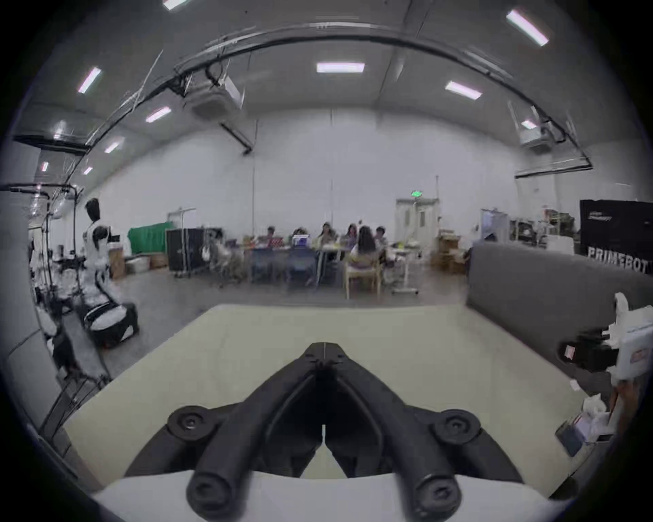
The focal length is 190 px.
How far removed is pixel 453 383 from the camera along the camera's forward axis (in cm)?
55.3

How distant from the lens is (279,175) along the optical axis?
5831 millimetres

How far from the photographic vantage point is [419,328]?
3.380 ft

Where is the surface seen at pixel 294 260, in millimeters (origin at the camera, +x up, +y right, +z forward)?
(19, -558, 3276)

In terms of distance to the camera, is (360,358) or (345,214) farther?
(345,214)

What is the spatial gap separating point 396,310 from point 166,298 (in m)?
3.829

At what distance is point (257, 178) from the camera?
230.60 inches

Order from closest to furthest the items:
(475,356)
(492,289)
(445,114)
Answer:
(475,356)
(492,289)
(445,114)

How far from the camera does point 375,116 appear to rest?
5.379m

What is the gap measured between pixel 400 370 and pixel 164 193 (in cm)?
956.5

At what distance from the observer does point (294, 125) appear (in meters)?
5.532

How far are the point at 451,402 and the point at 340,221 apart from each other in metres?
5.818

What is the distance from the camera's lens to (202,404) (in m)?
0.456

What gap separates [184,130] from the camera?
518.8 centimetres

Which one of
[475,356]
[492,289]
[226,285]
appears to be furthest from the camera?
[226,285]

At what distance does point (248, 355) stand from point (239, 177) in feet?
21.816

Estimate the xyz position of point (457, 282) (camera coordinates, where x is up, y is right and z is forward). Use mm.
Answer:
(-495, 3087, 3886)

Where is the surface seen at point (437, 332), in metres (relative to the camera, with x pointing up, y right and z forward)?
(-0.408, 0.640, 0.954)

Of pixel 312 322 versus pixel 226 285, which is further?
pixel 226 285

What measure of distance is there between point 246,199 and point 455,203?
737.8 centimetres

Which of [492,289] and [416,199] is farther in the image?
[416,199]

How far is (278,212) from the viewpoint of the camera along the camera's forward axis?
6.020 meters

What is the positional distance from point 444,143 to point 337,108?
13.392ft
